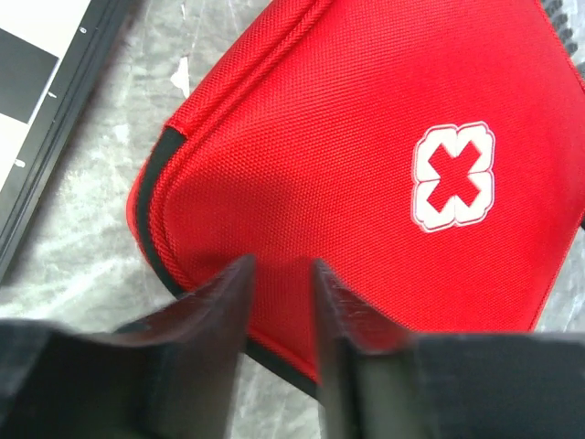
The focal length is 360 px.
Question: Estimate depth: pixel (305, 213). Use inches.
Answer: 6.3

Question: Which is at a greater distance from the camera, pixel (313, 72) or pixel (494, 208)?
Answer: pixel (494, 208)

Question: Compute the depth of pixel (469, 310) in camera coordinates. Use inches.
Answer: 8.1

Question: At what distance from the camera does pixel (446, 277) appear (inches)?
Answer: 7.6

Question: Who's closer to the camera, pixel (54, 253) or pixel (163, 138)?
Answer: pixel (163, 138)

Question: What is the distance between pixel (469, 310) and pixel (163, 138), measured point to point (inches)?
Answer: 7.3

